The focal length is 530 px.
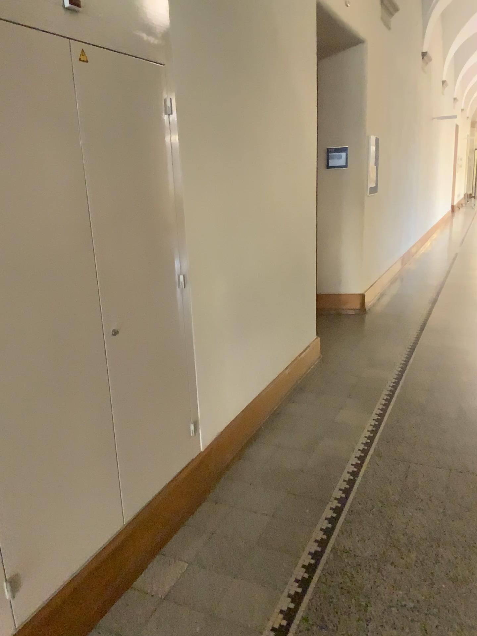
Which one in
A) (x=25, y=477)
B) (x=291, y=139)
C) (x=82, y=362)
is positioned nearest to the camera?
(x=25, y=477)

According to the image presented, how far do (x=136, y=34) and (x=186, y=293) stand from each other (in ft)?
3.41

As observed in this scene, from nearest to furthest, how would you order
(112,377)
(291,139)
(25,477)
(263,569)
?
(25,477)
(112,377)
(263,569)
(291,139)

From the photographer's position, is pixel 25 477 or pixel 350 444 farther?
pixel 350 444

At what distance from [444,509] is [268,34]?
2.65 m

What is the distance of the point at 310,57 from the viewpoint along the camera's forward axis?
338 cm

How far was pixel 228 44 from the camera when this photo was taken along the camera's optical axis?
2551mm

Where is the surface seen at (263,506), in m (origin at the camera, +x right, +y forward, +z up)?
(0.12, 2.46, -0.91)

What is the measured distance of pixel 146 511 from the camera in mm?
2162

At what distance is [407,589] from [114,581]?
3.56 feet

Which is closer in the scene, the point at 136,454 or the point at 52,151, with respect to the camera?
the point at 52,151

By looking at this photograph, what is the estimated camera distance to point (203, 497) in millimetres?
2551

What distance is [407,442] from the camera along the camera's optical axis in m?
3.00

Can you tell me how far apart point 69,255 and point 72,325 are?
226mm

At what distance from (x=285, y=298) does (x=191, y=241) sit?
127 centimetres

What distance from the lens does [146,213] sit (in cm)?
204

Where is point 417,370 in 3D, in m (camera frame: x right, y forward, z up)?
(1.38, 4.06, -0.46)

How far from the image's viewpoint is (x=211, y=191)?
99.9 inches

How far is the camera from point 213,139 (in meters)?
2.51

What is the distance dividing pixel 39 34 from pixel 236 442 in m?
2.14

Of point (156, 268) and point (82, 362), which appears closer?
point (82, 362)

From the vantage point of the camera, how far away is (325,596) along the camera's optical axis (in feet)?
6.39

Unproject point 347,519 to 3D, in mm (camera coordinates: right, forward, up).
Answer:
(494, 2363, -933)
